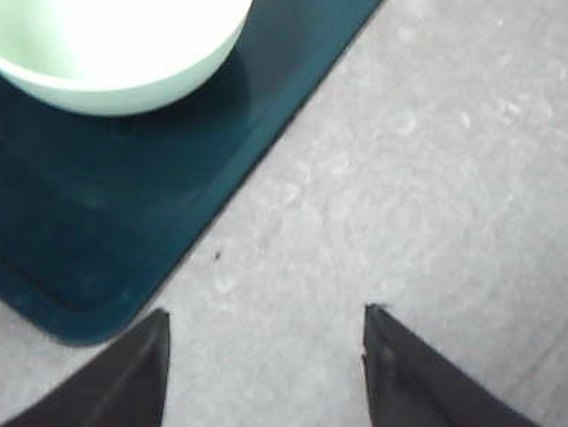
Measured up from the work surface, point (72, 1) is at 1.8 cm.
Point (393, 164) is 0.0 cm above the work surface.
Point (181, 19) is 1.6 cm above the work surface.
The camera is 27.4 cm above the work surface.
